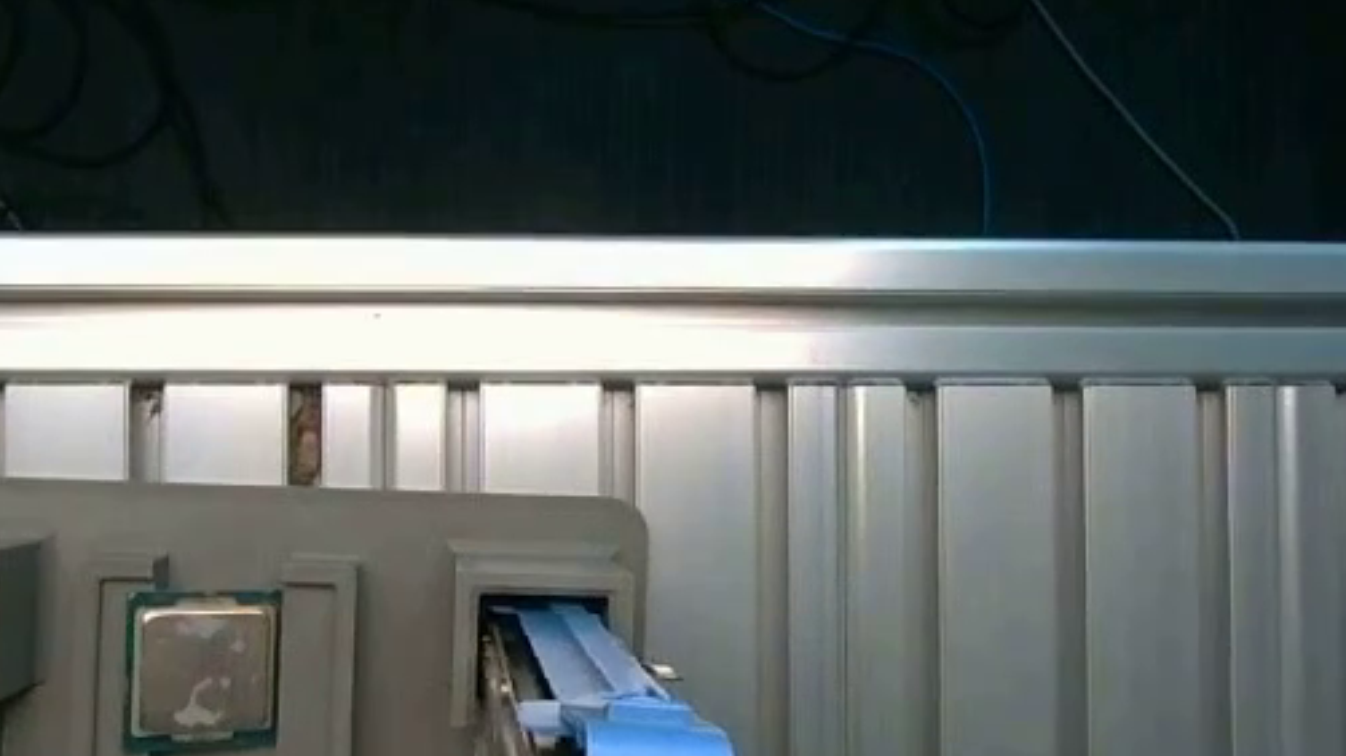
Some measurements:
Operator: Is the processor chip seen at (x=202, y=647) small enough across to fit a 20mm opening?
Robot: No.
